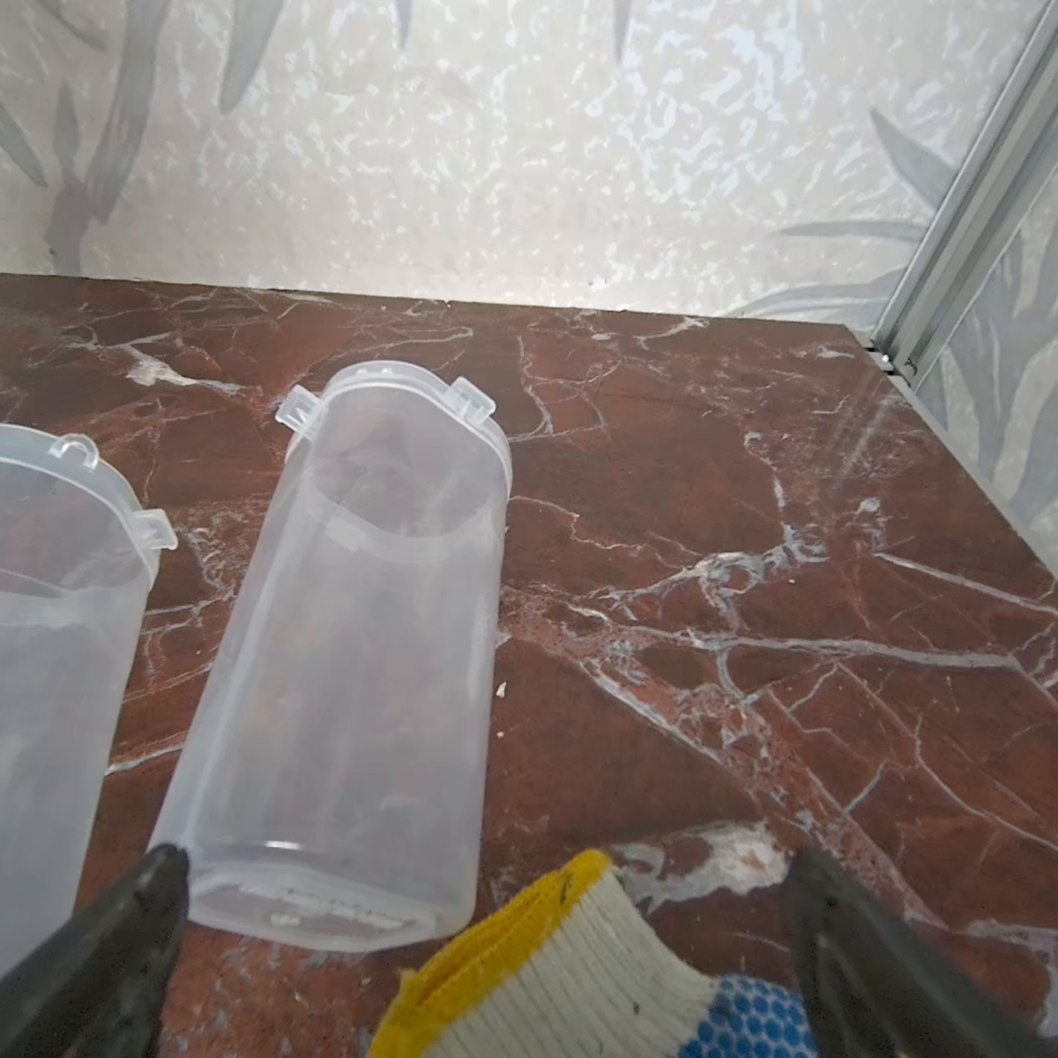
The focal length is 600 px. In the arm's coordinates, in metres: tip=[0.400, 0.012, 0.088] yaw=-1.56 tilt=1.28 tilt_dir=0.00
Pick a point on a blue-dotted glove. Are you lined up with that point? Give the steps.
Blue-dotted glove: pixel (569, 970)
Spot straight below the gripper: (468, 981)
Offset right in the image ≈ 0.024 m
Offset up in the image ≈ 0.003 m
Image right, in the arm's axes = (cos(yaw), sin(yaw)) = (cos(-1.56), sin(-1.56)) = (0.011, -1.000)
Image up, in the arm's axes = (-sin(yaw), cos(yaw)) = (1.000, 0.011)
Move = offset right · image right + offset up · image up = 0.024 · (0.011, -1.000) + 0.003 · (1.000, 0.011) = (0.003, -0.024) m
Goal = tip + move = (0.400, 0.012) + (0.003, -0.024) = (0.403, -0.012) m
Distance to move = √(0.003² + (-0.024)²) = 0.024 m
Lined up (within 0.02 m)? 0.024 ≥ 0.02, so no
